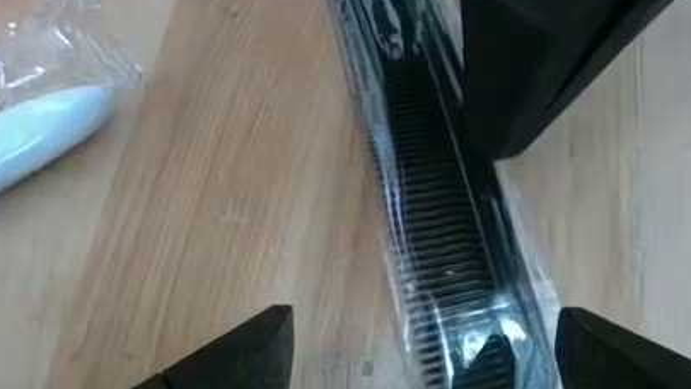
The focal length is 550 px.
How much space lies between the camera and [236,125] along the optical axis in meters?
0.132

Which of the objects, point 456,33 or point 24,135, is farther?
point 456,33

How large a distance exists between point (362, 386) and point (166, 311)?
4.4 centimetres

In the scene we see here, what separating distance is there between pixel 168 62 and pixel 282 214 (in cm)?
4.6

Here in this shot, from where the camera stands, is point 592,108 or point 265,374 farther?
point 592,108

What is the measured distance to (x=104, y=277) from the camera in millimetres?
115

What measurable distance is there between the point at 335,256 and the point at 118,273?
0.045 metres

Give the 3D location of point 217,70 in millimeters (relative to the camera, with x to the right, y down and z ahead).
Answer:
(-30, -29, 137)

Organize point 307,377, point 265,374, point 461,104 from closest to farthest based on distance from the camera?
point 265,374, point 307,377, point 461,104

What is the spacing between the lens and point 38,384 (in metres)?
0.105

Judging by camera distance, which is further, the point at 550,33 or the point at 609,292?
the point at 609,292

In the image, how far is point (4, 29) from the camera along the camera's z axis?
0.131m

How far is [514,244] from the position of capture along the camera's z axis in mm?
133

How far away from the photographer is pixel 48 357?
107 millimetres

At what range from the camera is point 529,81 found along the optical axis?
112mm

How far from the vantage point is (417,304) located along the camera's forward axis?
124 mm

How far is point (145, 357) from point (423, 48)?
0.101 metres

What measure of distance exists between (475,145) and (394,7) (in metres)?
0.044

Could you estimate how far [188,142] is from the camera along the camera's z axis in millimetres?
129

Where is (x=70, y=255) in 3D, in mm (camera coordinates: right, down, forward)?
(-56, 13, 115)

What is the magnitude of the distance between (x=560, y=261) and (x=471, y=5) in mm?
64

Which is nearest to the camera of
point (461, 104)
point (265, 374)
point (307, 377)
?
point (265, 374)

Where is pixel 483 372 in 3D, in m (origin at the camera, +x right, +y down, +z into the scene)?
(0.031, 0.040, 0.120)
